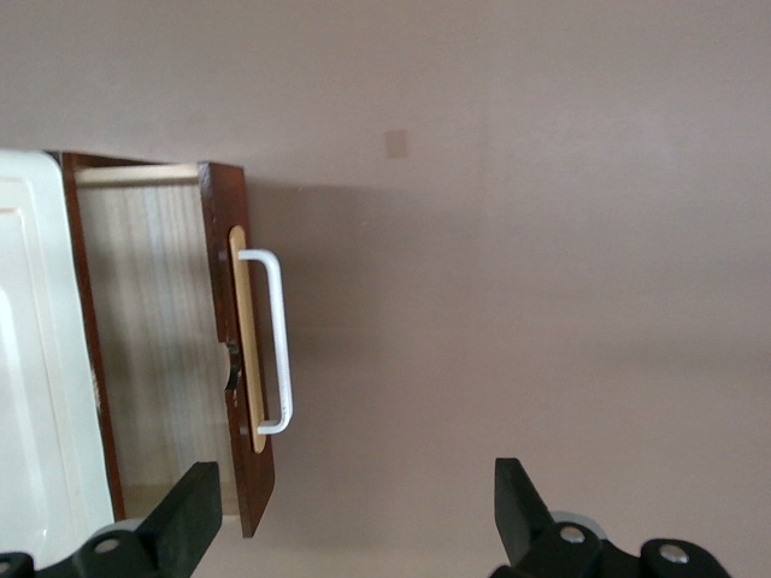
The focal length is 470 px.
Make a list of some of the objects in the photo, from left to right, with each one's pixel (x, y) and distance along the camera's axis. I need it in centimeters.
1. white plastic tray: [54, 487], 33.6 cm
2. brown wooden drawer: [154, 269], 40.2 cm

